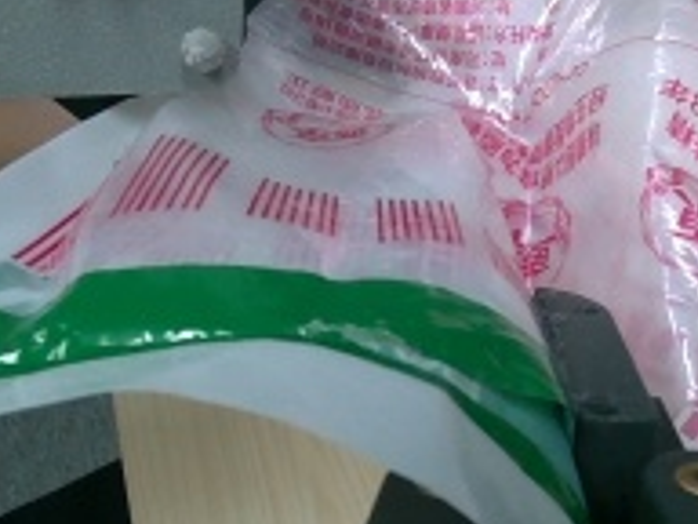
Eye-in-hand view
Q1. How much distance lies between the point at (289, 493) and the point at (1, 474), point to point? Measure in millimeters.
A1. 1072 millimeters

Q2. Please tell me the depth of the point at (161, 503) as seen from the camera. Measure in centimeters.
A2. 29.7 centimeters

